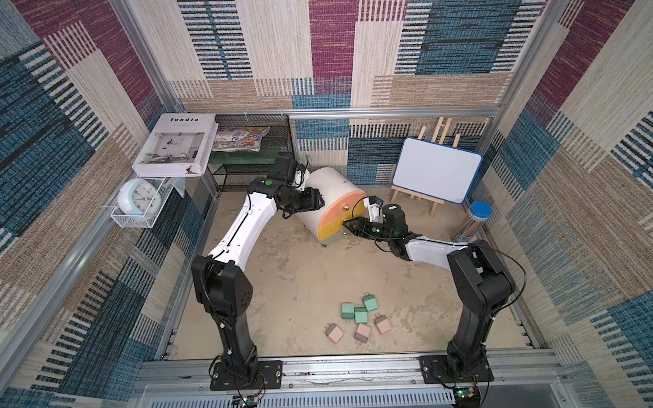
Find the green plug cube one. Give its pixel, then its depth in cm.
(371, 304), 86.5 cm
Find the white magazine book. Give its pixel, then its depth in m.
(178, 145), 0.762 m
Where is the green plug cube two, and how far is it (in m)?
(348, 312), 0.843 m
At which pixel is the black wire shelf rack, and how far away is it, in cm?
(229, 170), 117.0 cm
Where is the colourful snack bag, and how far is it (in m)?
(228, 137), 0.860 m
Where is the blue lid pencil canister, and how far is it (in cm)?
(480, 211), 87.6 cm
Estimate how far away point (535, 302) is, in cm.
84.6
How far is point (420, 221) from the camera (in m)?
1.116
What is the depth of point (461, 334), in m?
0.627
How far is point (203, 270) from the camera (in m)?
0.476
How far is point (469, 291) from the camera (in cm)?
51.5
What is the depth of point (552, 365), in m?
0.784
